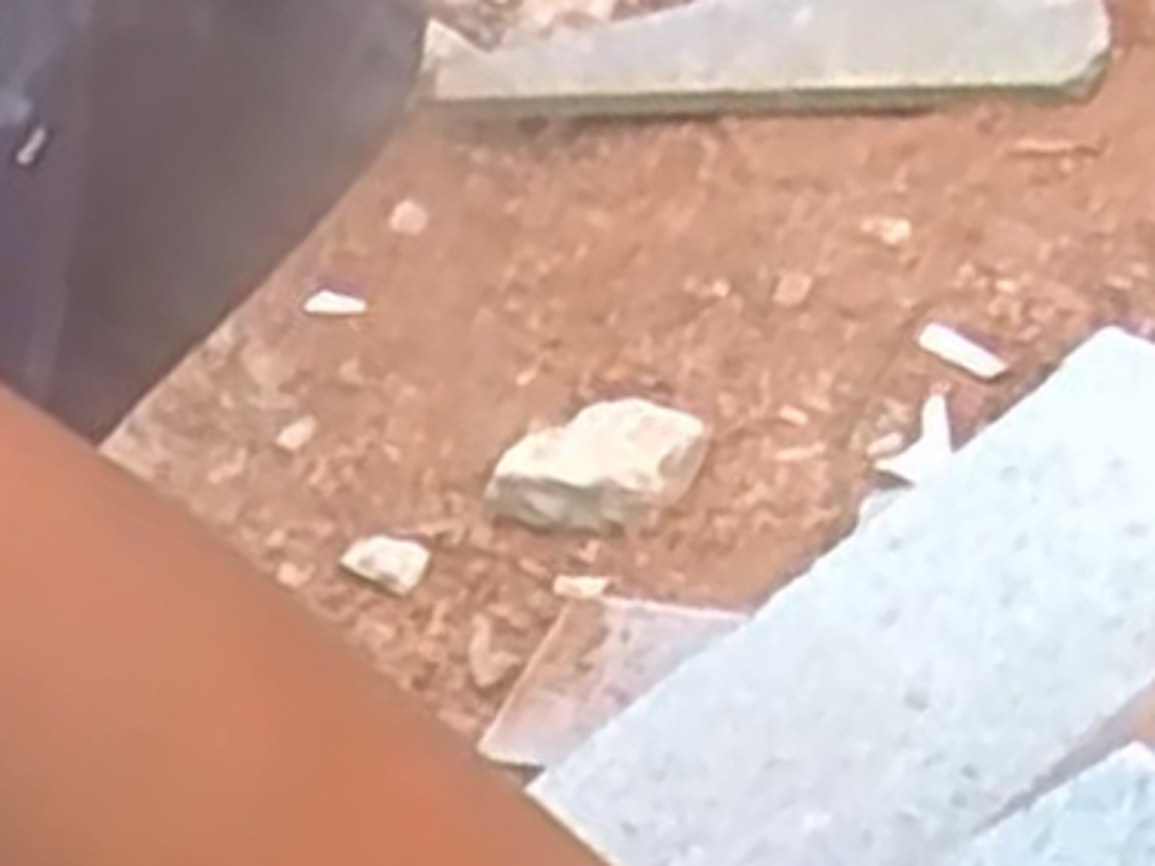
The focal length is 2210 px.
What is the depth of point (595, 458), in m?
0.797
